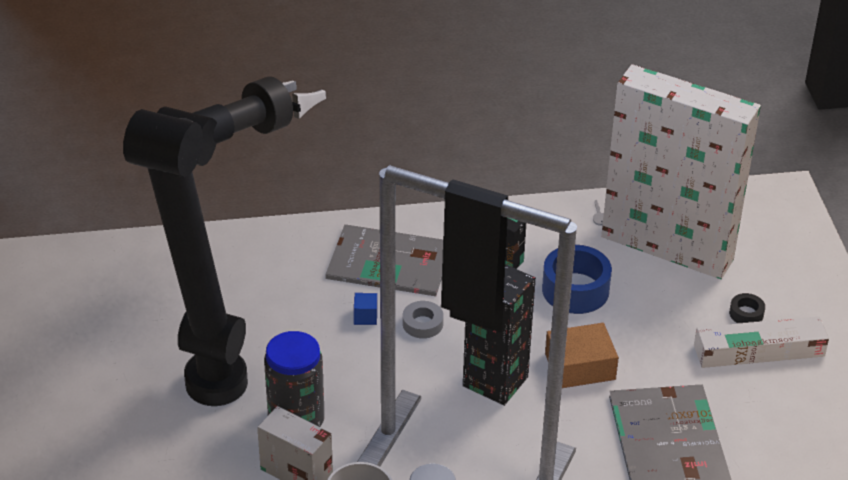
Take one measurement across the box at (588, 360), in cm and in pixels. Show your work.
Real span ≈ 8.6 cm
Edge pixels: (583, 325), (592, 383)
Span in the image = √((592 - 583)² + (383 - 325)²) = 59 px
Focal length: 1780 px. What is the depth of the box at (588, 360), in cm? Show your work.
Distance = focal length · real span / span in the image = 1780 · 8.6 / 59 = 259.5 cm
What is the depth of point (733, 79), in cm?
413.8
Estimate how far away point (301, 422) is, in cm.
238.0
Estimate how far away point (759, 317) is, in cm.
264.6
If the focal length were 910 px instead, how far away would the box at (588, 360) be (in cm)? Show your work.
Distance = focal length · real span / span in the image = 910 · 8.6 / 59 = 132.6 cm
